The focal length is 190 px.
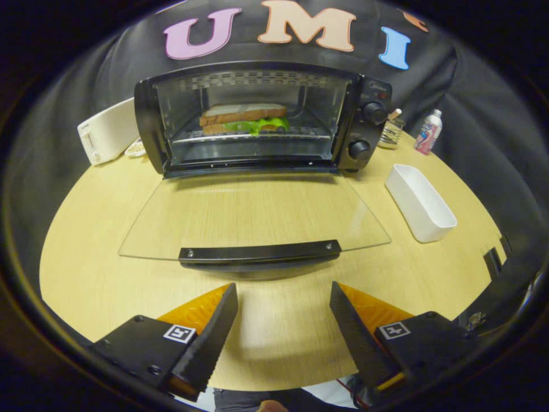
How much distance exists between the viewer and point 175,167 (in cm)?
25.2

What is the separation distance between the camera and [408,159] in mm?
408

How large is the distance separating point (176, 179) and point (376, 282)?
328mm

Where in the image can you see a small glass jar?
[392,130]

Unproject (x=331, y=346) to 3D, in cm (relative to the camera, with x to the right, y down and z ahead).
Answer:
(4.9, 14.3, 11.5)

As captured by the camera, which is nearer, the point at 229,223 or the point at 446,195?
the point at 229,223

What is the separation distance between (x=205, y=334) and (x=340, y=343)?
0.126 meters

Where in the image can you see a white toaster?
(107, 131)

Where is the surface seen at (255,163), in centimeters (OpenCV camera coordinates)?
(-2.7, -7.1, 26.4)

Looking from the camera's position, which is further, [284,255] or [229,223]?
[229,223]

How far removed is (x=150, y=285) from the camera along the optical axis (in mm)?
153

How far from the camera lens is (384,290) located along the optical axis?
6.15 inches

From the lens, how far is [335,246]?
0.155m

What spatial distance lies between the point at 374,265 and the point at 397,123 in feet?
1.428

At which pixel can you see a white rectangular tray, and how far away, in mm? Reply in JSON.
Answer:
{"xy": [419, 203], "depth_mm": 199}

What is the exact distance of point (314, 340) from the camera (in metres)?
0.121

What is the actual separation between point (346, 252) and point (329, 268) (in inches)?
1.25

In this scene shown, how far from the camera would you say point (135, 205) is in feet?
0.771

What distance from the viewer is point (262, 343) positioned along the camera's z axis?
0.394 ft

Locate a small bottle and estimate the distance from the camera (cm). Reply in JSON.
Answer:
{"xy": [429, 133], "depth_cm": 40.0}

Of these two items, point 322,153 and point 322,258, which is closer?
point 322,258

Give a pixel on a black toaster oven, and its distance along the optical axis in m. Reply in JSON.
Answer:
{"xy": [361, 130], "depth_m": 0.227}
